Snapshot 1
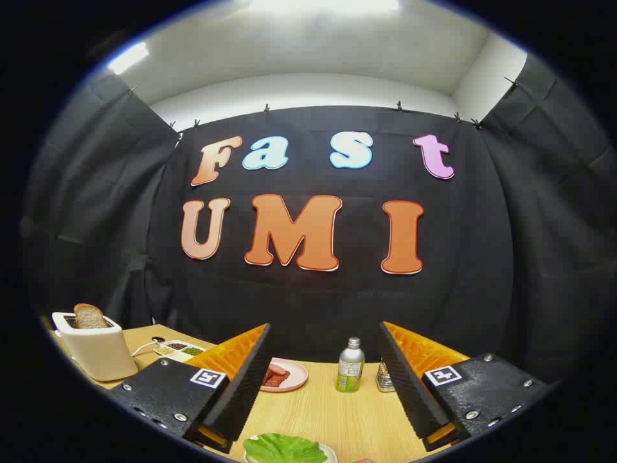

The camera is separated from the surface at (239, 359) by 3.5 in.
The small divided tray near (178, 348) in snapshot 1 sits 19.3 in from the camera.
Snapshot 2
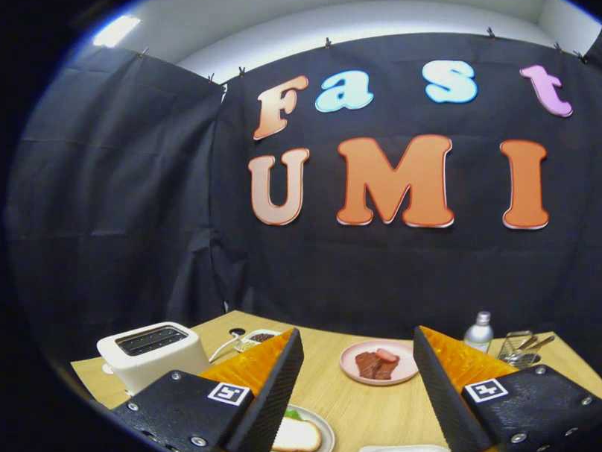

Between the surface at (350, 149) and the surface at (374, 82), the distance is 13.1 in.
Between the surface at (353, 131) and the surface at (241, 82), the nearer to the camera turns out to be the surface at (353, 131).
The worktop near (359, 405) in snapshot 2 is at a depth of 13.3 in.
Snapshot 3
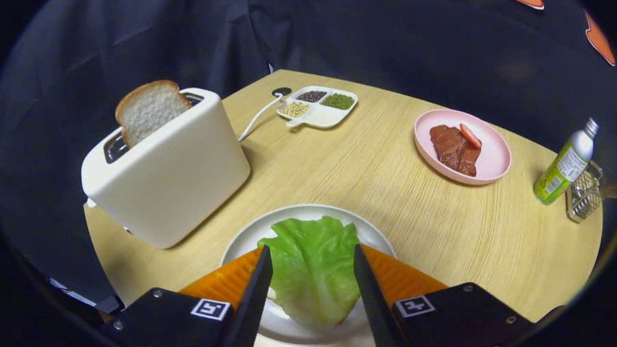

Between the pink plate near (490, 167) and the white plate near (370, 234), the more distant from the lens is the pink plate.
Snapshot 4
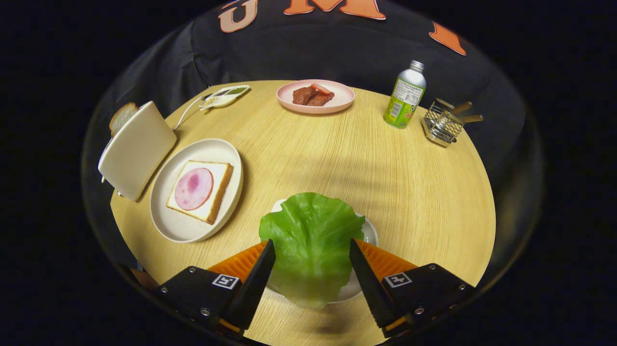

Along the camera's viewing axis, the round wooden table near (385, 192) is 8.9 in out.
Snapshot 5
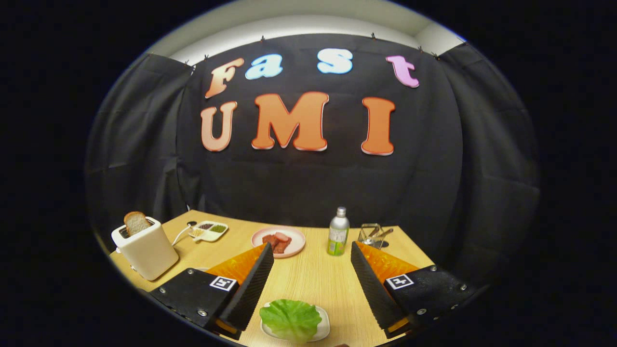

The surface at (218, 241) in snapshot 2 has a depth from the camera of 47.1 in.
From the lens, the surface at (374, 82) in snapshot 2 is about 29.2 in away.
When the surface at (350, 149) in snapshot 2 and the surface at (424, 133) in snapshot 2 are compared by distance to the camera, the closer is the surface at (424, 133) in snapshot 2.
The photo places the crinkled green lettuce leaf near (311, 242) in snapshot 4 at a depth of 5.2 in.
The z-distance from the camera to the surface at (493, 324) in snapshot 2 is 21.1 in.
